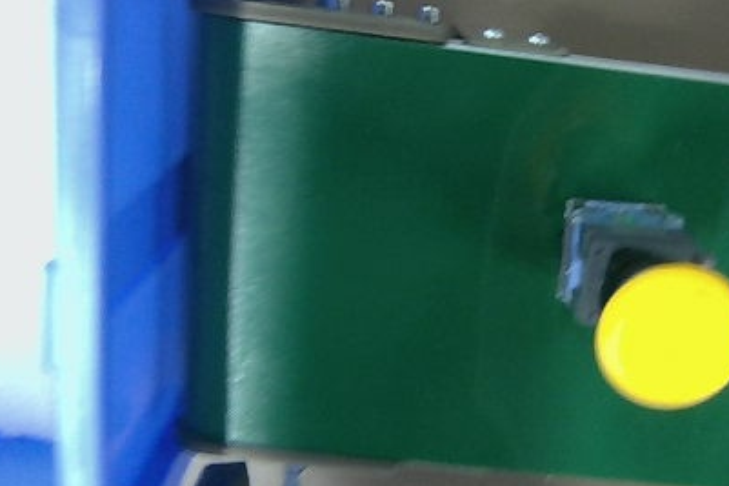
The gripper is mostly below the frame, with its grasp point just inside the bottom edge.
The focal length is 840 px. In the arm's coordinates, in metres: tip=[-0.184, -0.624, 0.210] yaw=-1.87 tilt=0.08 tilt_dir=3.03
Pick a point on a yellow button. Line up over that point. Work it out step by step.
Yellow button: pixel (675, 326)
Spot straight below the gripper: (469, 277)
Error right in the picture ≈ 0.049 m
Error up in the picture ≈ 0.007 m (measured in the arm's xy plane; from this camera angle, the point appears below the landing spot)
Picture right, in the arm's axes = (cos(yaw), sin(yaw)) = (cos(-1.87), sin(-1.87)) = (-0.295, -0.956)
Picture up, in the arm's axes = (-sin(yaw), cos(yaw)) = (0.956, -0.295)
Move = error right × picture right + error up × picture up = 0.049 × (-0.295, -0.956) + 0.007 × (0.956, -0.295) = (-0.008, -0.049) m
New position = tip + move = (-0.184, -0.624) + (-0.008, -0.049) = (-0.192, -0.673) m
Distance to move = √((-0.008)² + (-0.049)²) = 0.050 m
Lined up already (within 0.02 m)? 0.050 ≥ 0.02, so no
